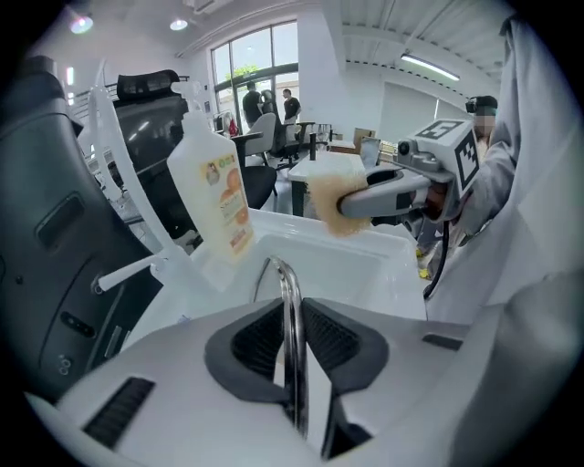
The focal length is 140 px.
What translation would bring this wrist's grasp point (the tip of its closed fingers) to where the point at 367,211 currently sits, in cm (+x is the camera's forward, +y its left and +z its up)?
(2.6, -7.3, 7.5)

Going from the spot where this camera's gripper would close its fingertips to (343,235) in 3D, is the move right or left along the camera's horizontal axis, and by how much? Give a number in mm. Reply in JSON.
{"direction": "right", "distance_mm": 59}

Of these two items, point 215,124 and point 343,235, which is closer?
point 343,235

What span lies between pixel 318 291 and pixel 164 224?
570mm

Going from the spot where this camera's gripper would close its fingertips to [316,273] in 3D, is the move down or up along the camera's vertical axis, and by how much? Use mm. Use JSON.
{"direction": "down", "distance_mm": 54}

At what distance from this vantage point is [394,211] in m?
0.128

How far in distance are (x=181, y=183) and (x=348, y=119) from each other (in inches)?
184.27

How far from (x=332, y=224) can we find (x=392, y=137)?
4.902 metres

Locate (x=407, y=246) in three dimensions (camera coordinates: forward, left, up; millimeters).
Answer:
(264, -269, -35)

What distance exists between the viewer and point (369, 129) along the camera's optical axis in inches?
123.37

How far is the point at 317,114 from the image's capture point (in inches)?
128.23

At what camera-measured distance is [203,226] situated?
0.213m

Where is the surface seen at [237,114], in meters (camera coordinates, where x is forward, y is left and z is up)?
(3.763, 1.890, 4.112)

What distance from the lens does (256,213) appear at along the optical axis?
0.380 meters

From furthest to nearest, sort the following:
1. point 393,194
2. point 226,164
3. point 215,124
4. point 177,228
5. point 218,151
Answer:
1. point 215,124
2. point 177,228
3. point 226,164
4. point 218,151
5. point 393,194

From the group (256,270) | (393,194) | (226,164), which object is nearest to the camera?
(393,194)

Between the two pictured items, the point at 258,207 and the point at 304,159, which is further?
the point at 304,159

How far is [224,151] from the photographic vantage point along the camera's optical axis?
175 mm

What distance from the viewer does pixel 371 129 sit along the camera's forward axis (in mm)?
3092

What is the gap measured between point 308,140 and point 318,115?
2.743 meters

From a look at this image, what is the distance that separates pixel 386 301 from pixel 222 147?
0.390 metres

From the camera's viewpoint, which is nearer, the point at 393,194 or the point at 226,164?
the point at 393,194

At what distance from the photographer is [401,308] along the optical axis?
187mm

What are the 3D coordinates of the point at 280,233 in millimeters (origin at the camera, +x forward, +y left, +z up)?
(337, 28, -6)

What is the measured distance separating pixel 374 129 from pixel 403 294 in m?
4.733

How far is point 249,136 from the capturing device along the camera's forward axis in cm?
63.8

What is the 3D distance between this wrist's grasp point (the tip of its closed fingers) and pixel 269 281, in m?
0.252
